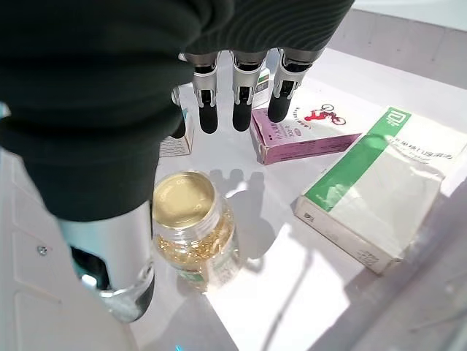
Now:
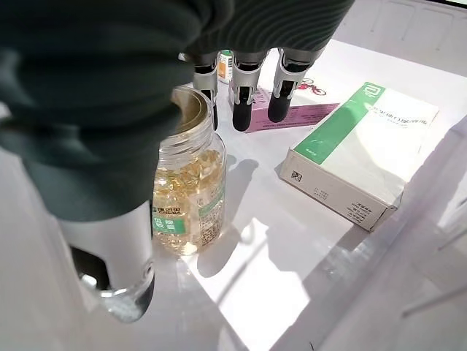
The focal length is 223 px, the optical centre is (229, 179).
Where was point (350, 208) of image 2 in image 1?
[359, 253]
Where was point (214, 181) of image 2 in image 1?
[223, 247]
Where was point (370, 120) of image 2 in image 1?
[389, 154]
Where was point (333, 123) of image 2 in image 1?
[347, 162]
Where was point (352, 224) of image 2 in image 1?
[363, 266]
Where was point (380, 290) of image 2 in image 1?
[383, 336]
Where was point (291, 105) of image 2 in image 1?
[308, 139]
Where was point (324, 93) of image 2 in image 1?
[344, 122]
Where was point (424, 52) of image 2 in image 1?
[452, 79]
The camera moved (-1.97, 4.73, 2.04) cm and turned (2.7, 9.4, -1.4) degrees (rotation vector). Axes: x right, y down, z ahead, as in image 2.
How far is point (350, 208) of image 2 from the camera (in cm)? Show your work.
Match in image 1: (359, 253)
Lens distortion: small
With the camera's turn undone = (359, 253) rotated by (-2.7, -9.4, 1.4) degrees = (314, 261)
Parallax in y = 261 - 208 = 53 px
Pixels from centre = 261 - 179 = 82 px
Depth = (focal length · move down - pixels from centre · move ahead) / parallax = (223 · 4.73 - 82 · 2.04) / 53 = (1054.79 - 167.28) / 53 = 887.51 / 53 = 16.7 cm
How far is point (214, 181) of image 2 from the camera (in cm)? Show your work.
Match in image 1: (223, 247)
Lens distortion: small
With the camera's turn undone = (223, 247) rotated by (-2.7, -9.4, 1.4) degrees = (184, 259)
Parallax in y = 259 - 181 = 78 px
Pixels from centre = 259 - 179 = 80 px
Depth = (focal length · move down - pixels from centre · move ahead) / parallax = (223 · 4.73 - 80 · 2.04) / 78 = (1054.79 - 163.2) / 78 = 891.59 / 78 = 11.4 cm
